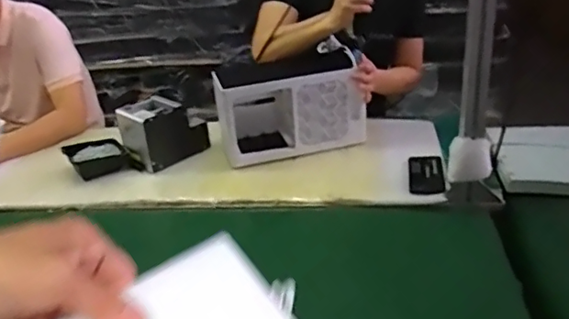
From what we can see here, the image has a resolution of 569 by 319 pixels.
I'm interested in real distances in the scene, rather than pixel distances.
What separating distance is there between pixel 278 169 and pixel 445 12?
173.6cm

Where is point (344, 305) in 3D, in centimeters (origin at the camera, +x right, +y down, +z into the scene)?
(11.3, 27.4, 104.9)

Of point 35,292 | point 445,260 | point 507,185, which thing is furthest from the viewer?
point 507,185

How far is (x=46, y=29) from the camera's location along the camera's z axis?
1722mm

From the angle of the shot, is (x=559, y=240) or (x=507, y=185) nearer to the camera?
(x=559, y=240)

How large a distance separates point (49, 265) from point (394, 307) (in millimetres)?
819

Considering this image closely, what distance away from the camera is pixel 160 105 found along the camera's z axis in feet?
4.714

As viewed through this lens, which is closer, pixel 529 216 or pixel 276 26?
pixel 529 216

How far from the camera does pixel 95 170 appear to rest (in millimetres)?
1432

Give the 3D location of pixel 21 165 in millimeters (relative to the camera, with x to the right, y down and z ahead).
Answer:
(-700, 16, 1492)

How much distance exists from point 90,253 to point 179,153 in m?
1.102

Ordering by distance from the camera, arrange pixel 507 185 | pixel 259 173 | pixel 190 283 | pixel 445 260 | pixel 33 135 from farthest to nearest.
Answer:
pixel 33 135
pixel 259 173
pixel 507 185
pixel 445 260
pixel 190 283

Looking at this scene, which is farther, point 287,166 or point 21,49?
point 21,49

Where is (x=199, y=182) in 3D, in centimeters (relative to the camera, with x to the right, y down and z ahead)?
(-19.2, 5.3, 126.6)

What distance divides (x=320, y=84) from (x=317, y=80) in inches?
0.57

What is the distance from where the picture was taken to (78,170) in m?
1.419

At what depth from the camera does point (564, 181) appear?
1.184 metres

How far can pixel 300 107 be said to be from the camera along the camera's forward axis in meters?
1.364

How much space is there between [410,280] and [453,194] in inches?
9.25

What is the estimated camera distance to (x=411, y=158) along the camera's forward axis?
1.332 metres

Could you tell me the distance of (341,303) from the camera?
3.450 ft

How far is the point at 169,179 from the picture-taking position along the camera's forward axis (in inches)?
52.63

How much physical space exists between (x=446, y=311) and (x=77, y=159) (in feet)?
3.124
